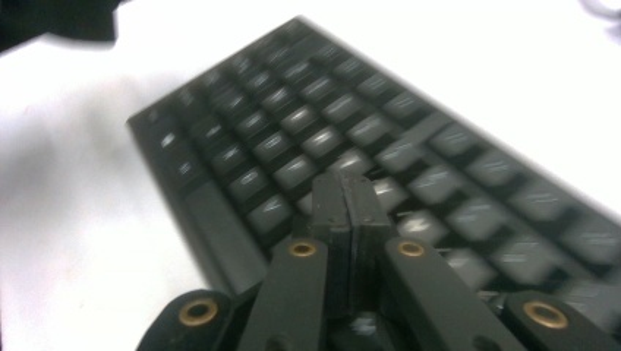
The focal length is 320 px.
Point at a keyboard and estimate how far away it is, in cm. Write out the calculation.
Location: (293, 113)
Edge pixels: (137, 140), (566, 190)
Size in pixels = √((566 − 137)² + (190 − 140)²) = 432 px
True size ≈ 19.4 cm
Distance from the camera = focal length × true size ÷ size in pixels = 320 × 19.4 ÷ 432 = 14.4 cm
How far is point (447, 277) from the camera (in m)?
0.06
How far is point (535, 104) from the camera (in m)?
0.16
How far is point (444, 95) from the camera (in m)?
0.17
